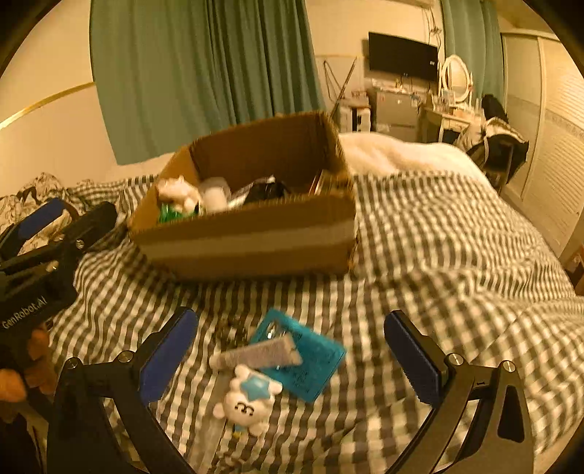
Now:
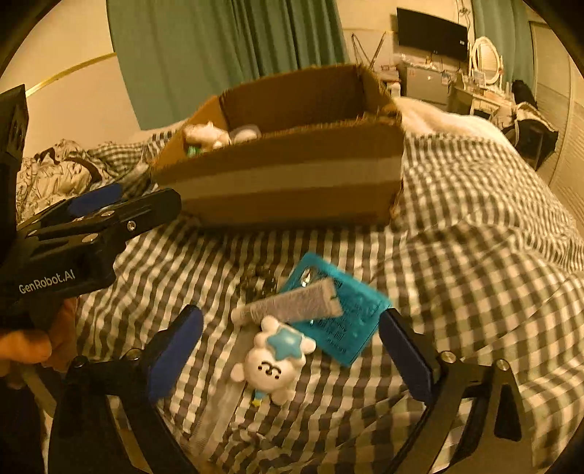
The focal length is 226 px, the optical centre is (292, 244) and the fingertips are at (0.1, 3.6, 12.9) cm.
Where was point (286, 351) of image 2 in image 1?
[256, 394]
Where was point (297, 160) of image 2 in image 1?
[258, 231]
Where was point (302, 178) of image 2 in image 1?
[263, 244]
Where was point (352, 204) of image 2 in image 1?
[311, 261]
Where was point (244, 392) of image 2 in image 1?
[225, 426]
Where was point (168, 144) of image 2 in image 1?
[143, 199]
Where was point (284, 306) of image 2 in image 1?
[253, 356]
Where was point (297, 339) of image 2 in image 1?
[265, 383]
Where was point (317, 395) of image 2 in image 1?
[287, 427]
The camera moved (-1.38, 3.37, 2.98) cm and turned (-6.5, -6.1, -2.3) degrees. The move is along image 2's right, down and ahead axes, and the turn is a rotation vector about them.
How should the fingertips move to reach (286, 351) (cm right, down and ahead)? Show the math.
Match in image 1: (256, 394)
Lens distortion: too large to triangulate
Depth ≈ 16.5 cm
Right of the camera ≈ -0.5 cm
Down from the camera ≈ 8.5 cm
Offset = (right, down, depth) − fingertips = (-0.5, 8.5, 16.5) − (0.1, 3.6, 12.9) = (-0.6, 4.9, 3.6) cm
Between the fingers? no
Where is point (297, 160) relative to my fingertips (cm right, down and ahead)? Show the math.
Match in image 1: (258, 231)
Lens distortion: too large to triangulate
Depth ≈ 18.7 cm
Right of the camera ≈ 0.5 cm
Down from the camera ≈ -7.3 cm
Offset = (right, down, depth) − fingertips = (0.5, -7.3, 18.7) − (0.1, 3.6, 12.9) = (0.4, -10.9, 5.8) cm
Between the fingers? no
